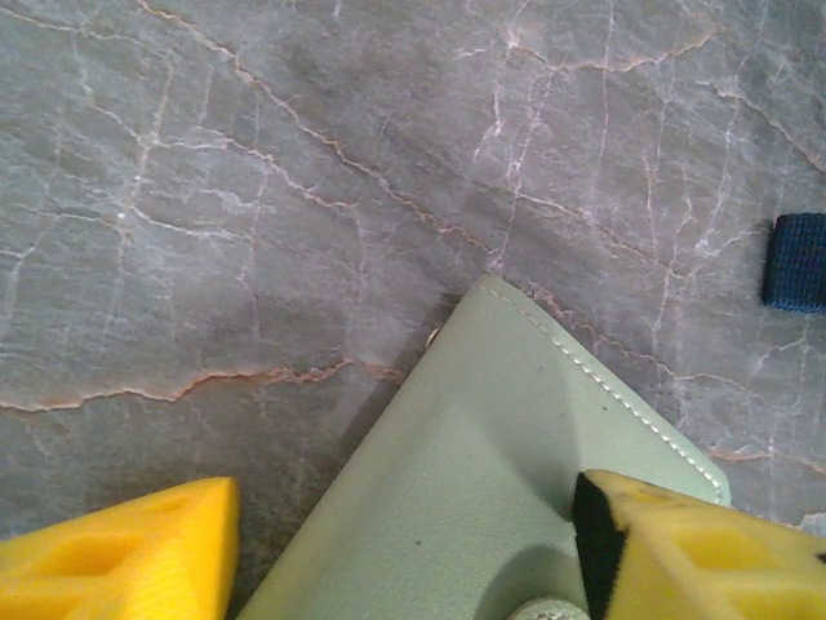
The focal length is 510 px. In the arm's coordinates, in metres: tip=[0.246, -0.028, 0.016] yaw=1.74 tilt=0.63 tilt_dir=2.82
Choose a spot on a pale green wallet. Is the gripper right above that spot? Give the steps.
Pale green wallet: at (516, 441)
Going straight down, the gripper lands at: (413, 499)
Error right in the image: about 0.018 m
Error up in the image: about 0.010 m
Image right, in the arm's axes = (cos(yaw), sin(yaw)) = (cos(1.74), sin(1.74)) = (-0.168, 0.986)
Image up, in the arm's axes = (-sin(yaw), cos(yaw)) = (-0.986, -0.168)
Move = error right * image right + error up * image up = 0.018 * (-0.168, 0.986) + 0.010 * (-0.986, -0.168) = (-0.013, 0.016) m
Goal = tip + move = (0.246, -0.028) + (-0.013, 0.016) = (0.233, -0.012) m
Length of the move = sqrt((-0.013)^2 + 0.016^2) = 0.021 m
Lined up (within 0.02 m)? 0.021 >= 0.02, so no
